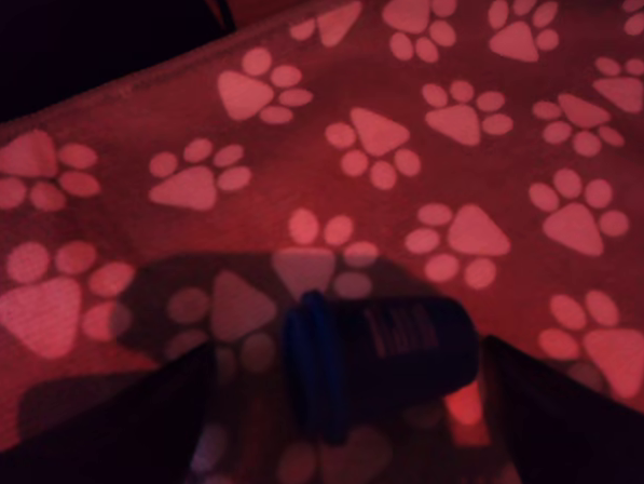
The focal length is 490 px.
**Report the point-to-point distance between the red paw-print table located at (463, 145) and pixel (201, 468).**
Roughly 134 millimetres.

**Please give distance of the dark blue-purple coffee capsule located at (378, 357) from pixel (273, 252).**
It comes to 52 millimetres.

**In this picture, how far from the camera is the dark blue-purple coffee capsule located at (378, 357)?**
109 millimetres from the camera.

